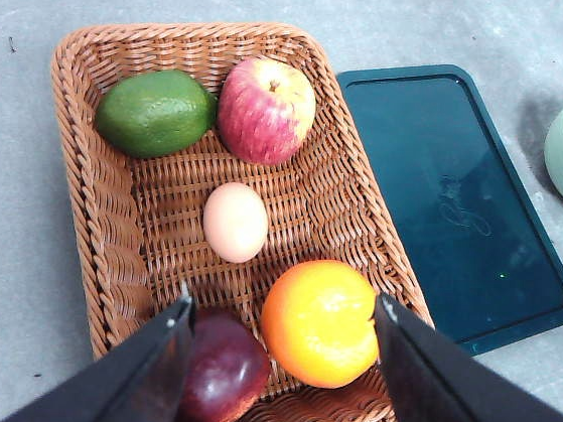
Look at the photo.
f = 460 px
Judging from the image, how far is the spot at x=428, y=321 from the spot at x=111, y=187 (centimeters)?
22.4 cm
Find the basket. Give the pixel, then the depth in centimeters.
x=106, y=231, 27.4 cm
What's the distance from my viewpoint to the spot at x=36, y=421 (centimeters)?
7.3 cm
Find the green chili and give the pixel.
I don't see the green chili anywhere in the frame.
